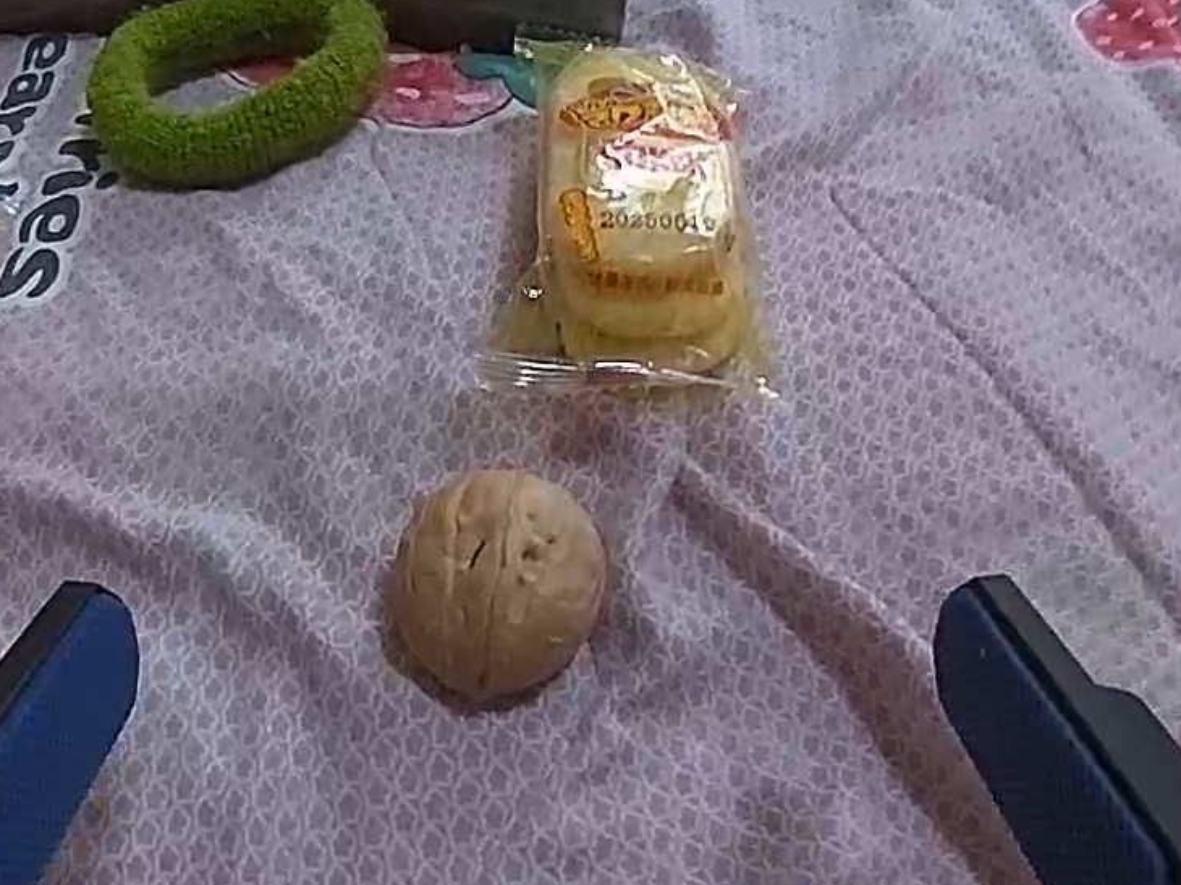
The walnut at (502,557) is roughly 3.1 centimetres across.
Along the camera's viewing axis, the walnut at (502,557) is 14.1 centimetres out.
